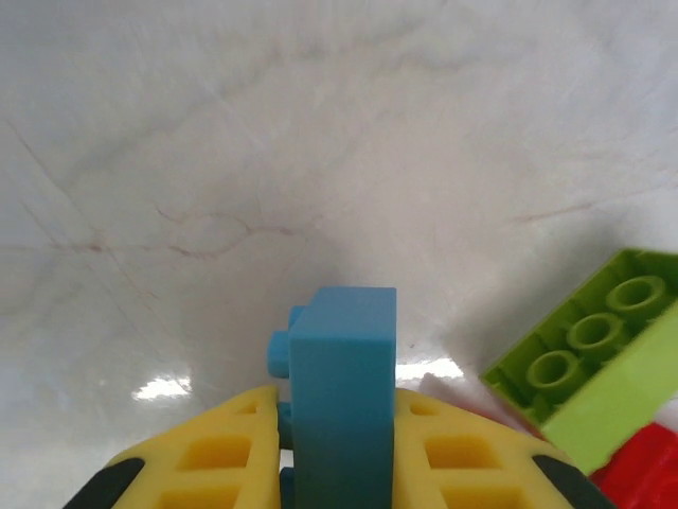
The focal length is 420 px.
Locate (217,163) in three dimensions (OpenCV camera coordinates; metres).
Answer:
(-0.031, -0.025, 0.111)

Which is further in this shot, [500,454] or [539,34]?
[539,34]

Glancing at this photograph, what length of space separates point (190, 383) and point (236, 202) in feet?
0.172

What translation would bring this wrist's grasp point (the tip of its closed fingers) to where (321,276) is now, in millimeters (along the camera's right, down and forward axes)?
(-4, -29, 25)

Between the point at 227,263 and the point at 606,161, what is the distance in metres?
0.118

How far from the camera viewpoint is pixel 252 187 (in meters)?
0.113

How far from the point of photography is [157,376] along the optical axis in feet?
0.376

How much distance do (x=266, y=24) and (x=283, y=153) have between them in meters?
0.033

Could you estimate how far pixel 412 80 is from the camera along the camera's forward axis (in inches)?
4.55

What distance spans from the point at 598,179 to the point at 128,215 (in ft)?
0.451

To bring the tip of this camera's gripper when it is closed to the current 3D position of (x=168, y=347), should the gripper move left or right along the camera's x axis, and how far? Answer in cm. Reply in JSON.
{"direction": "left", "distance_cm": 4.6}

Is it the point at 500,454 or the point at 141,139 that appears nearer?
the point at 500,454

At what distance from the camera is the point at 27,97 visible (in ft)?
0.335

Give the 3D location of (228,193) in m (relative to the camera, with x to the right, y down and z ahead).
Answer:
(-0.028, -0.017, 0.112)

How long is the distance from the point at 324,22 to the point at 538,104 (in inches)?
2.61

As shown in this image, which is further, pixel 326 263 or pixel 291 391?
pixel 326 263

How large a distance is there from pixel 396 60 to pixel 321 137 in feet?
0.098

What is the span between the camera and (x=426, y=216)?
0.396ft

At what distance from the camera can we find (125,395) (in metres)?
0.114

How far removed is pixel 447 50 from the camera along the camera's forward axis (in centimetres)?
11.6

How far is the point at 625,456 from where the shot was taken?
0.123 m

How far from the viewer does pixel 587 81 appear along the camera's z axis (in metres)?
0.123

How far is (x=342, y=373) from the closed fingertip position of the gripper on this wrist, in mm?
24

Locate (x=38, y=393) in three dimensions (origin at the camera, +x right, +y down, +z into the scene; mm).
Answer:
(-79, 37, 111)

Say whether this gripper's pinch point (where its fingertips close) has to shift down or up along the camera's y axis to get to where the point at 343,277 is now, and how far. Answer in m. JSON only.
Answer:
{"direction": "up", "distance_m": 0.029}
